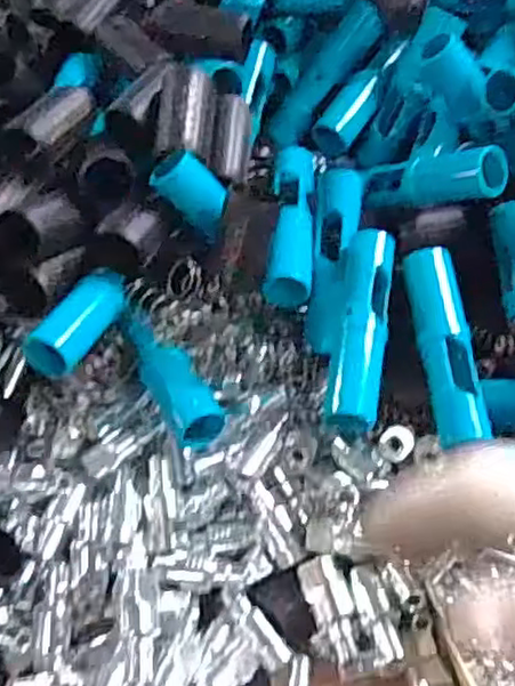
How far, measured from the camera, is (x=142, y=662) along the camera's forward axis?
39.8 centimetres

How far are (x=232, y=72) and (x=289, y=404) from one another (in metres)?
0.240

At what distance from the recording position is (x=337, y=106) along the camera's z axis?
558 millimetres

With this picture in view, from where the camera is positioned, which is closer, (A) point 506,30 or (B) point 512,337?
(B) point 512,337

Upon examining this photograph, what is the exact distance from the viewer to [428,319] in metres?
0.443

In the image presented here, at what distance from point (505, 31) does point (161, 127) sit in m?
0.278

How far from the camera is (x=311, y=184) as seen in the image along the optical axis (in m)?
0.519

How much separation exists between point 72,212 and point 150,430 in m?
0.144

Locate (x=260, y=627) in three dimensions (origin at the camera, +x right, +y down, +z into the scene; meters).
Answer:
(0.003, 0.156, 0.421)

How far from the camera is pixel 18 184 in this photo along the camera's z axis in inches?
18.62

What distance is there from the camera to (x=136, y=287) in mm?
476

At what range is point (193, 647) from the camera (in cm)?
42.3

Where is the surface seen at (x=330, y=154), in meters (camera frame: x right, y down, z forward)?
(0.056, -0.143, 0.555)

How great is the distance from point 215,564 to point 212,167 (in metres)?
0.245

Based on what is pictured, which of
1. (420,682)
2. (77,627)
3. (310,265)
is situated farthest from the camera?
(310,265)

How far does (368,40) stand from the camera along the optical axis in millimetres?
573

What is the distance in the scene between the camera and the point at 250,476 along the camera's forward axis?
425 millimetres

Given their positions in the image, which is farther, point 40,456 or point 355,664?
point 40,456

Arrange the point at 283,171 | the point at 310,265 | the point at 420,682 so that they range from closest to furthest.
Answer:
1. the point at 420,682
2. the point at 310,265
3. the point at 283,171

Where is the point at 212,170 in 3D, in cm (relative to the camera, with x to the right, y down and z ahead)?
(-2.8, -11.2, 48.2)

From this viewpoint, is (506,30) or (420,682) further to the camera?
(506,30)

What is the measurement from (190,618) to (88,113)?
323 mm

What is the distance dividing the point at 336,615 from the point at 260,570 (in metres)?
0.053
